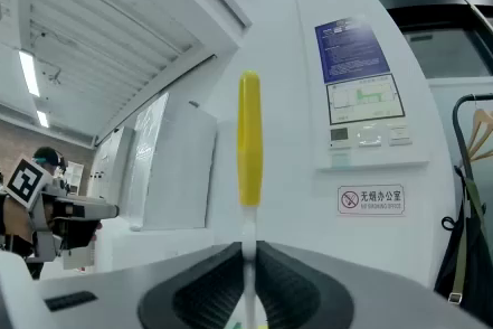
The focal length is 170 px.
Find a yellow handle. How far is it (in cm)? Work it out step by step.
Location: (250, 107)
Edges: (249, 72), (249, 205)
Size in the image = 205 - 72 = 133 px
Physical size ≈ 9.1 cm
Depth = focal length × physical size / size in the image = 170 × 9.1 / 133 = 11.6 cm
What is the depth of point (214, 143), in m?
1.037
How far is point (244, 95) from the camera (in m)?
0.107
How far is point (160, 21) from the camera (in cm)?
124.9
